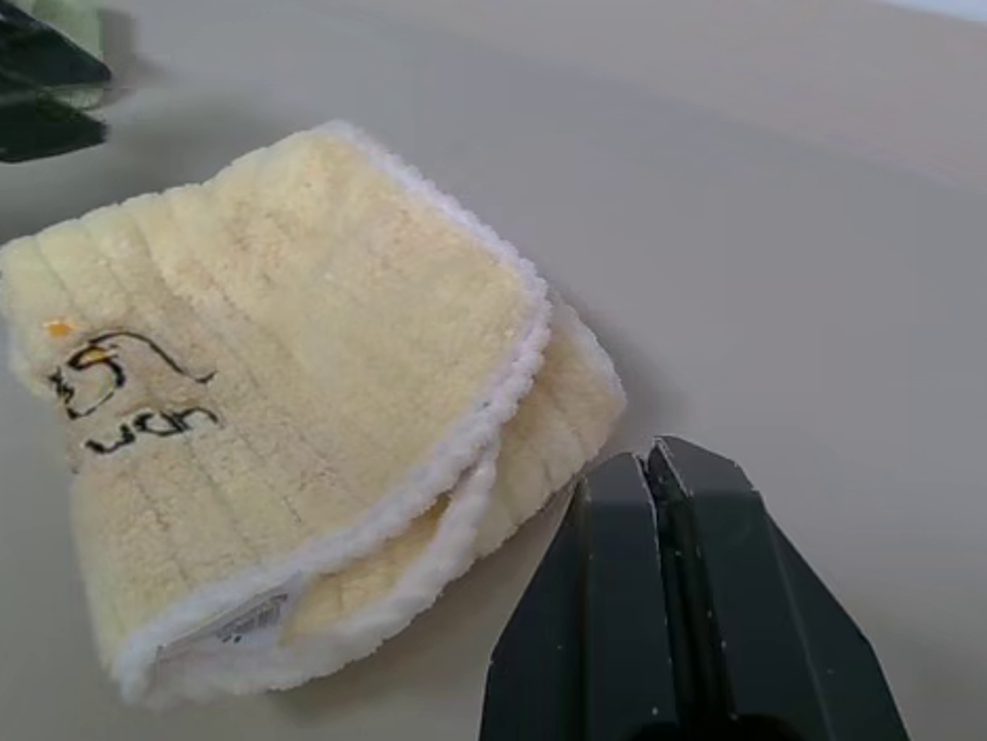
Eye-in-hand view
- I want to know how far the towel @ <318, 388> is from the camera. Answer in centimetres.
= 19.5
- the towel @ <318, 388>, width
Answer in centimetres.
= 11.9
